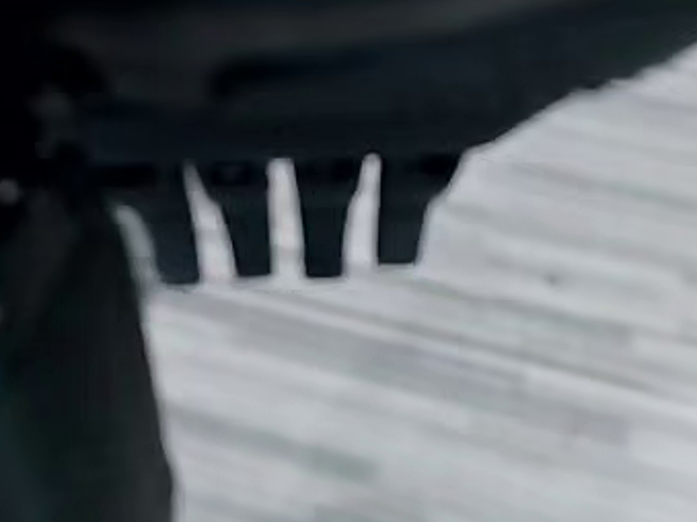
The range from the camera to the point at (430, 118) is 3 inches.
distance from the point at (68, 373) to the point at (38, 142) is roughly 1 inch
The distance between the lens and the point at (62, 471) is 3 inches.
The z-distance from the camera to the point at (38, 142) is 3 inches.
From the viewpoint of this photo, the point at (64, 459) is 3 inches away.
Relative to the camera, the point at (68, 373) sits at a depth of 3 inches.
